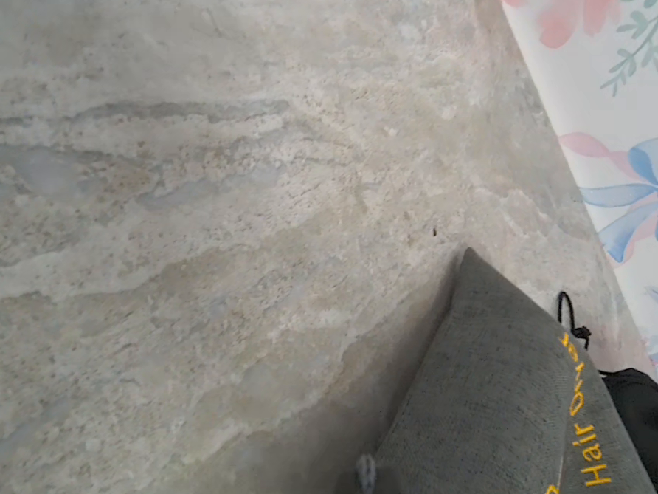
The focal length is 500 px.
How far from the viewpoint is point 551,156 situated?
17.47 inches

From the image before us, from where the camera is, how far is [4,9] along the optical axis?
5.86 inches

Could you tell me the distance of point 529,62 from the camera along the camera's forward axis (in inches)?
18.02

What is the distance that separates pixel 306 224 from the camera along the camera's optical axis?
0.225 meters

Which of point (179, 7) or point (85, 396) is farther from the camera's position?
point (179, 7)

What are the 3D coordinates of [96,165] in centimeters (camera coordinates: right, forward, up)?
(-7.4, 16.4, 2.5)

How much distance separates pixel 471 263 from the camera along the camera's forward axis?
0.981 feet

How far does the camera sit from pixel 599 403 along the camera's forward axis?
271 mm

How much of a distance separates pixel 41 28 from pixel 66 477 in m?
0.125

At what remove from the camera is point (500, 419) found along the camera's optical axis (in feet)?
0.701

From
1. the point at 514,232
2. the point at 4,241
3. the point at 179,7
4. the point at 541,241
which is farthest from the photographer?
the point at 541,241

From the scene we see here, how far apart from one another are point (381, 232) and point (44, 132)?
0.517 feet

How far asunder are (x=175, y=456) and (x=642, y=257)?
57.8 centimetres

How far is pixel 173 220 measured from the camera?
182 mm

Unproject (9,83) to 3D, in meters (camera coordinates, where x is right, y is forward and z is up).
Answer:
(-0.092, 0.149, 0.045)

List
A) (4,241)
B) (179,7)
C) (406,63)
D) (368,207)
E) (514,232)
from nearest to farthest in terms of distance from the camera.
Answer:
(4,241)
(179,7)
(368,207)
(406,63)
(514,232)

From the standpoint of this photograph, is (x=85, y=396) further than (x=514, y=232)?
No

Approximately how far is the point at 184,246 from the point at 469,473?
0.444 feet

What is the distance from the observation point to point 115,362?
0.541 ft

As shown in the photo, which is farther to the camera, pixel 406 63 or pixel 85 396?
pixel 406 63

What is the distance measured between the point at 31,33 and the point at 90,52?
0.017m

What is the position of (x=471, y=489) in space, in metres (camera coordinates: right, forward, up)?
(0.055, 0.191, -0.085)

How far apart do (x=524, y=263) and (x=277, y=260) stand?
0.244 metres
